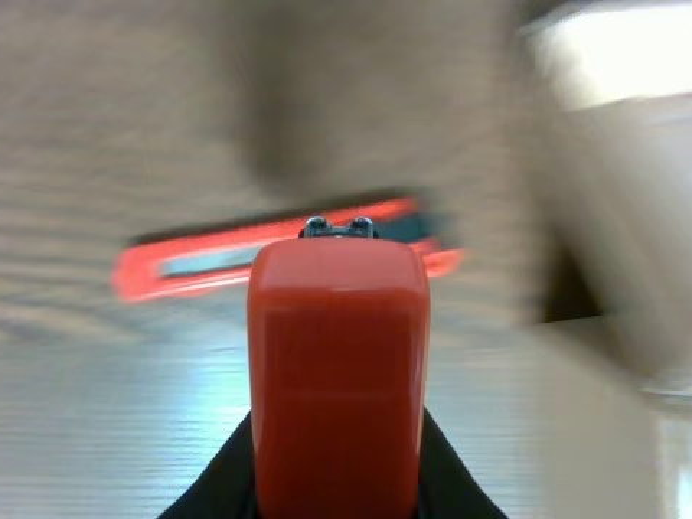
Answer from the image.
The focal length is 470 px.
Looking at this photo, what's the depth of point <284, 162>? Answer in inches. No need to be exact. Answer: 8
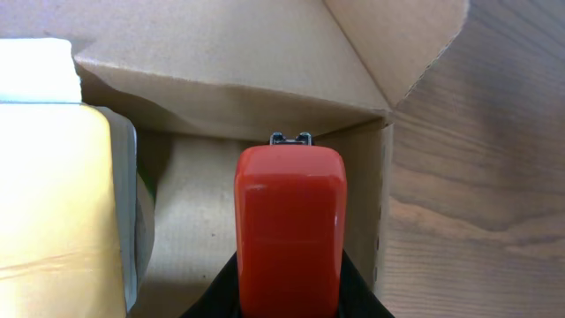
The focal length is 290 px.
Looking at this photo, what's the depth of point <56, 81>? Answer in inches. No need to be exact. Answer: 3
